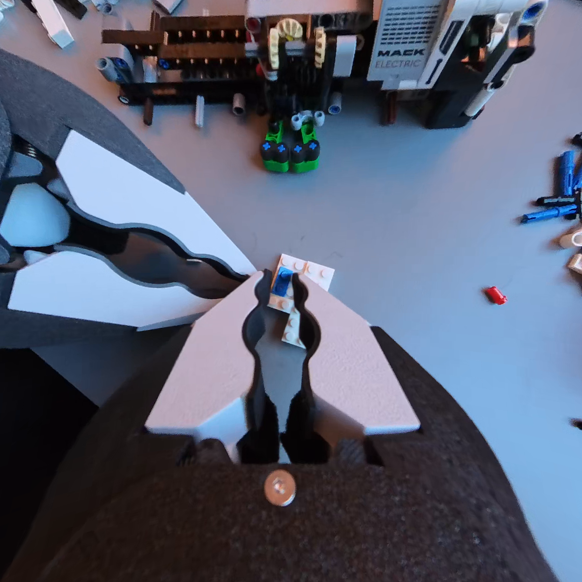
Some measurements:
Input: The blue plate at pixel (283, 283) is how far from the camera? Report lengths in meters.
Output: About 0.157 m from the camera.
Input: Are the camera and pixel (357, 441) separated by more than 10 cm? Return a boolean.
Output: false
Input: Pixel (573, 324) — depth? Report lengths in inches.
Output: Its depth is about 5.9 in.
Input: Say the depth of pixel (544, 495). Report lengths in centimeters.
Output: The camera is 14.6 cm from pixel (544, 495).
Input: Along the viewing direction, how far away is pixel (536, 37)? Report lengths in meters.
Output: 0.161 m.
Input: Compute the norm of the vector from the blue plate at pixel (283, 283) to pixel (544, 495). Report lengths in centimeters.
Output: Roughly 18.6 cm in a straight line.
